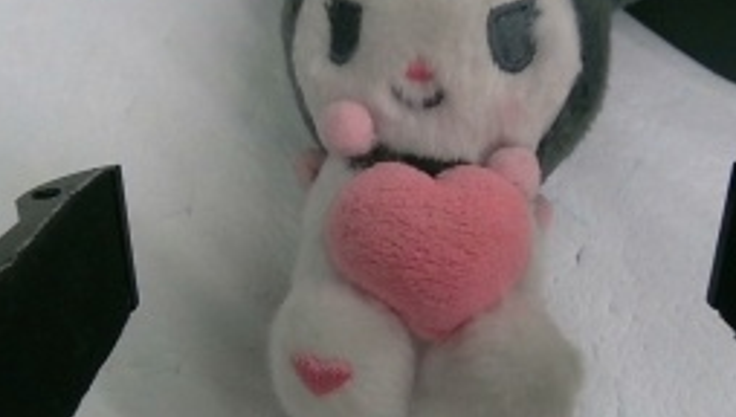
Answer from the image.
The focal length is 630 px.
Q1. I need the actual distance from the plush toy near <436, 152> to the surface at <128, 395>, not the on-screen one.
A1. 81 millimeters

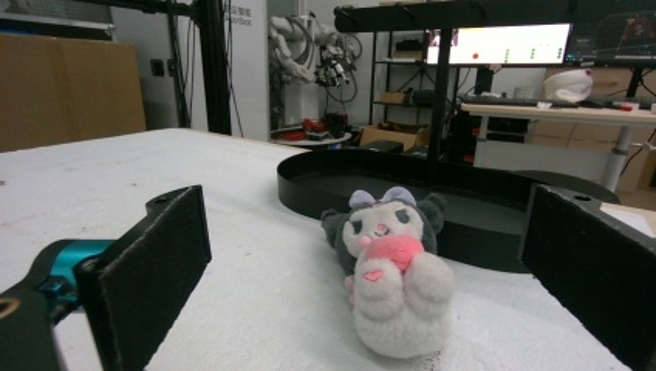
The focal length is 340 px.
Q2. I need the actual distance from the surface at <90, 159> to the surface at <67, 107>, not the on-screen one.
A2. 1569 millimeters

